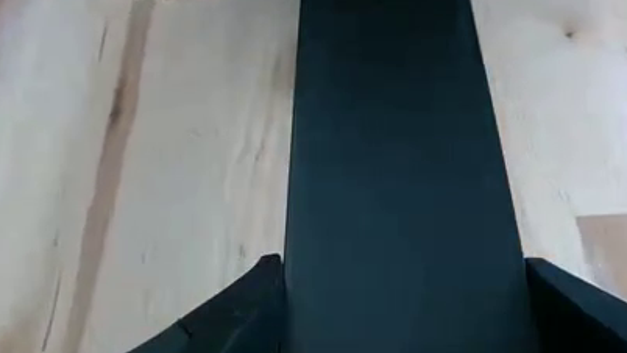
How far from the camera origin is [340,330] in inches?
3.36

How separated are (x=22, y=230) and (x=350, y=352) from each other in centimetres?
14.7

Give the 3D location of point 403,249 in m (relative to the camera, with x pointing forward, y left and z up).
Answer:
(0.093, -0.017, -0.014)

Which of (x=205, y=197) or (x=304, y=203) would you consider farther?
(x=205, y=197)

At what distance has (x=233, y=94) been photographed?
20.8 cm

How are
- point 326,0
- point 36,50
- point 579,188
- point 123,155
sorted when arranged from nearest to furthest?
1. point 326,0
2. point 579,188
3. point 123,155
4. point 36,50

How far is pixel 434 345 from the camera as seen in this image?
0.269 feet

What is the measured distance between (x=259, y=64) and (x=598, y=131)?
13.9cm

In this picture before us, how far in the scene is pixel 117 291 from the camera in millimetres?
169

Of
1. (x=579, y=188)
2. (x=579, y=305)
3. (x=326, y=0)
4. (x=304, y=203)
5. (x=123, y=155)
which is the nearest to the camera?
(x=579, y=305)

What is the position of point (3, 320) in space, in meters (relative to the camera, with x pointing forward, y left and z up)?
(0.167, 0.098, -0.046)

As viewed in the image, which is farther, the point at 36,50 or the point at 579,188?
the point at 36,50

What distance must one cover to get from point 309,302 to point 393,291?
0.015 meters

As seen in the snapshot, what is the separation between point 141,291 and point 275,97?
0.291ft

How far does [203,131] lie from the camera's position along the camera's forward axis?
200 millimetres

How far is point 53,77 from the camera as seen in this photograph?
0.220 m

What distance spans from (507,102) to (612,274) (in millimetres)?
76

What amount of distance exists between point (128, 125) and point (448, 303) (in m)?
0.157

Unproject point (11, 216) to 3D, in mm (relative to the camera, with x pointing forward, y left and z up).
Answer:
(187, 106, -14)

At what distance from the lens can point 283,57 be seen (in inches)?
8.55

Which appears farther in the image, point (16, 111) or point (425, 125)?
point (16, 111)

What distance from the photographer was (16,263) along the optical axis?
0.582ft

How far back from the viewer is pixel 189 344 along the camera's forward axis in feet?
0.218
